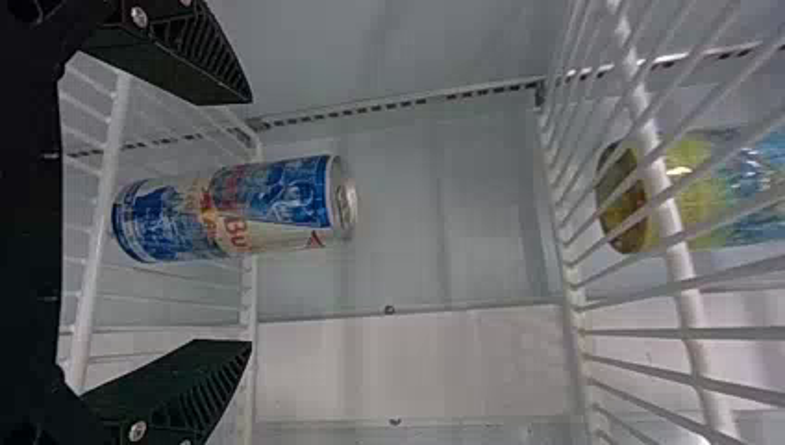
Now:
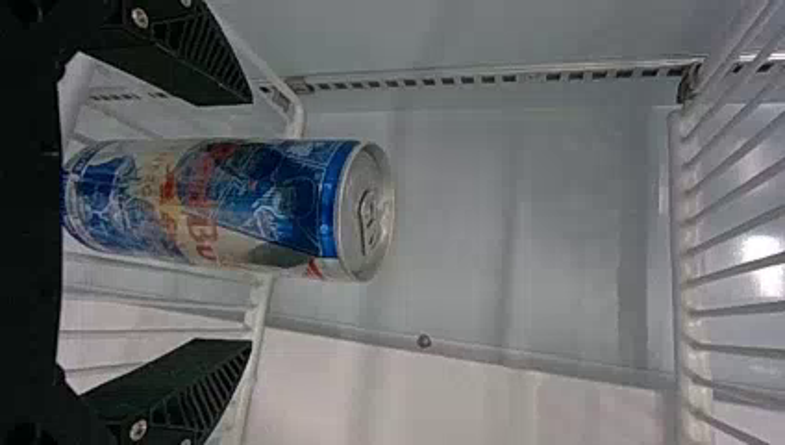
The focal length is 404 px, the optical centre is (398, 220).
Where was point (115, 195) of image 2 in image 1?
[164, 213]
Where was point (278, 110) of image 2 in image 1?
[243, 146]
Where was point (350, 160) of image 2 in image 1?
[329, 166]
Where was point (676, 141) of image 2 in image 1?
[540, 132]
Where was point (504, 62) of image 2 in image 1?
[415, 89]
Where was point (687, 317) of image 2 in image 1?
[563, 247]
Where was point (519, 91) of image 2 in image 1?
[429, 110]
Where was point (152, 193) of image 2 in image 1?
[194, 207]
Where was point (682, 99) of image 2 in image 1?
[538, 103]
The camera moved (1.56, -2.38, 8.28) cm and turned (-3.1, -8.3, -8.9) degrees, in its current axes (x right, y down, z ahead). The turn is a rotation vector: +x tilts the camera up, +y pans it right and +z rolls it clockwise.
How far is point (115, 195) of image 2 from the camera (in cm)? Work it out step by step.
Same point in image 1: (164, 213)
Lens distortion: small
With the camera's turn undone = (164, 213) rotated by (3.1, 8.3, 8.9) degrees = (241, 163)
Disparity in x = 241 - 115 = 126 px
Pixels from centre = 241 - 398 = -157 px
Depth = (focal length * move right - pixels from centre * move ahead) / disparity = (404 * 1.56 - (-157) * 8.28) / 126 = (630.24 - (-1299.96)) / 126 = 1930.2 / 126 = 15.3 cm
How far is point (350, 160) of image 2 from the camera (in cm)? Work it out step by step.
Same point in image 1: (329, 166)
Lens distortion: small
With the camera's turn undone = (329, 166) rotated by (3.1, 8.3, 8.9) degrees = (398, 139)
Disparity in x = 398 - 350 = 48 px
Pixels from centre = 398 - 398 = 0 px
Depth = (focal length * move right - pixels from centre * move ahead) / disparity = (404 * 1.56 - 0 * 8.28) / 48 = (630.24 - 0) / 48 = 630.24 / 48 = 13.1 cm
